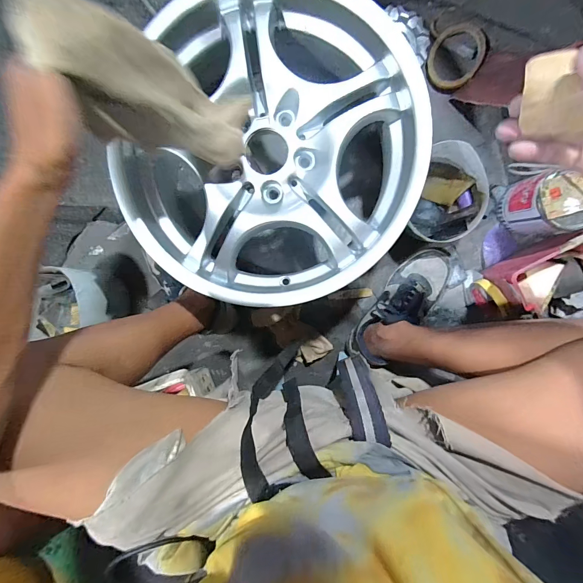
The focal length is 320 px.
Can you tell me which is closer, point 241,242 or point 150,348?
point 150,348

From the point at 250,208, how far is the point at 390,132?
250 millimetres

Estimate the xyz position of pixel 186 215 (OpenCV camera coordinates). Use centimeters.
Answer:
(-23.8, -17.3, 73.8)

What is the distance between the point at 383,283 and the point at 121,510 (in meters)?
0.562

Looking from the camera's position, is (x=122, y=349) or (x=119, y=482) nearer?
(x=119, y=482)

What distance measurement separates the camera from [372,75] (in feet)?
1.528

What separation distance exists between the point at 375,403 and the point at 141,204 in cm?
44.9

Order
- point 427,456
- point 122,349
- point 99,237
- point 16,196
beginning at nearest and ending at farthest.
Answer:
point 16,196 → point 427,456 → point 122,349 → point 99,237

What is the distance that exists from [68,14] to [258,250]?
1.506 feet

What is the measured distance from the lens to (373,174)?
0.647 m

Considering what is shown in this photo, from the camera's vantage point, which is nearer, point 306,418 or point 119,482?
point 119,482

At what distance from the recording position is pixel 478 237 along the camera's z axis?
0.659 meters

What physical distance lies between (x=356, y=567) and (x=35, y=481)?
0.945 ft

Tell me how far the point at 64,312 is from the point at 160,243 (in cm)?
32.7

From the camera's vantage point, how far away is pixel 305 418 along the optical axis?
1.248ft

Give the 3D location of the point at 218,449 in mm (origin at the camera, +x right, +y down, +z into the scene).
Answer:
(-87, 188, 385)

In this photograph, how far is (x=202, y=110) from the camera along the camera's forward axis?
47.1cm

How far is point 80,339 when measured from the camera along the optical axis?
390mm

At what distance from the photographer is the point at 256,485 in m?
0.350

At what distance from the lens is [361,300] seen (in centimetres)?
69.8

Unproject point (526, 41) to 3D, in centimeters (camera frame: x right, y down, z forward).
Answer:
(42.0, -44.6, 58.5)

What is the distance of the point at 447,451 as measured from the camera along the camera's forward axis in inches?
14.55

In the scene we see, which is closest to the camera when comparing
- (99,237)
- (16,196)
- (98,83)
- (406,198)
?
(16,196)
